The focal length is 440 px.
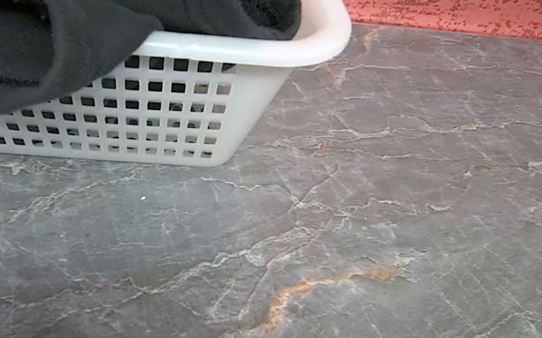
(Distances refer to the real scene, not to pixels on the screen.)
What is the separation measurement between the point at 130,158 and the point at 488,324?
0.651ft

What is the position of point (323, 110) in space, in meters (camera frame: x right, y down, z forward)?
(0.035, -0.041, 0.337)

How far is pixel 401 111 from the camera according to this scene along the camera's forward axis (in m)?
0.357

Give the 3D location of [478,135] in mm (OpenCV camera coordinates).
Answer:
(144, -24, 357)

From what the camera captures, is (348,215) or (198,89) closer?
(198,89)

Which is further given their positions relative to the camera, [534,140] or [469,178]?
[534,140]

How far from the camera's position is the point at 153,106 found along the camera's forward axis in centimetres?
20.4

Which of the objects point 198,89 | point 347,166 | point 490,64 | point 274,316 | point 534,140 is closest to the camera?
point 198,89

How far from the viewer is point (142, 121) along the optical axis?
210 millimetres

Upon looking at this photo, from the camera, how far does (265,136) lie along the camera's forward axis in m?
0.302

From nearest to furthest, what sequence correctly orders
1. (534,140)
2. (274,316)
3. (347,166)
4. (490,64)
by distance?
(274,316) < (347,166) < (534,140) < (490,64)

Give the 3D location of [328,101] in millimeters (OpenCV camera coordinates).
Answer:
(39, -48, 345)

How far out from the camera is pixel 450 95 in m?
0.385

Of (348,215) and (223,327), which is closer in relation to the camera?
(223,327)

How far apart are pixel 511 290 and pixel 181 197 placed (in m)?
0.181

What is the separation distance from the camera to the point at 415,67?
15.86 inches

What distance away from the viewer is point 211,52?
16.4 cm

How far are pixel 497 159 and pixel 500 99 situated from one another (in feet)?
0.246

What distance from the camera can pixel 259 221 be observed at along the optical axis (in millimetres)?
255

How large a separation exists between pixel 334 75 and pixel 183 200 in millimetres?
179

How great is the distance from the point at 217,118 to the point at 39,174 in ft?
0.366

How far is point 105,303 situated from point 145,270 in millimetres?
25

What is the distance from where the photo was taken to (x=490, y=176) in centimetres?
33.0
